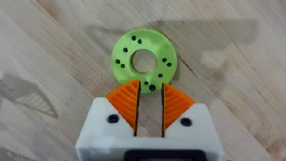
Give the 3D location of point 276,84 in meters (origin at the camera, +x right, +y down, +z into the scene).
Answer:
(0.185, 0.009, 0.231)

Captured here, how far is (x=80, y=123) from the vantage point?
0.875 feet

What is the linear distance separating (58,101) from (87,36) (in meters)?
0.115

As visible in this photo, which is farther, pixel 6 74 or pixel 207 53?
pixel 6 74

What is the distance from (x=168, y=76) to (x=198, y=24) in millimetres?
81

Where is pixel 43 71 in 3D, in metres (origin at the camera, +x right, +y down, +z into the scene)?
(-0.155, -0.010, 0.250)

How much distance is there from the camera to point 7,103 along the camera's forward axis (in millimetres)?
269

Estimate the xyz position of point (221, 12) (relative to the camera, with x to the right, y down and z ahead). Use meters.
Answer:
(0.101, -0.086, 0.215)

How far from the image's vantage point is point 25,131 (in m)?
0.280

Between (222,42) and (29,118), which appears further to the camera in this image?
(29,118)

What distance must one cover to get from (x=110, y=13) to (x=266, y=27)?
0.208 meters

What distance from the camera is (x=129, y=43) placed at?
0.697ft

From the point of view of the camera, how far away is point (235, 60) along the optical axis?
0.227 meters

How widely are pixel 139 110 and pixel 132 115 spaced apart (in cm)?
12.7

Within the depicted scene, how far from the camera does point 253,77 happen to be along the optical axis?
0.757 ft

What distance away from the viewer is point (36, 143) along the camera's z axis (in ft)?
0.930

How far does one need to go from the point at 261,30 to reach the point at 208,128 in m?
0.180

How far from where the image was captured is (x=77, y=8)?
22.6 cm

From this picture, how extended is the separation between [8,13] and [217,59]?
0.998ft

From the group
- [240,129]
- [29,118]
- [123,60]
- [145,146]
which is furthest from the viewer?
[29,118]

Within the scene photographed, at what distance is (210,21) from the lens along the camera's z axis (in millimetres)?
218

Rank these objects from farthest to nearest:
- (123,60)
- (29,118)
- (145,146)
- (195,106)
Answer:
(29,118), (123,60), (195,106), (145,146)
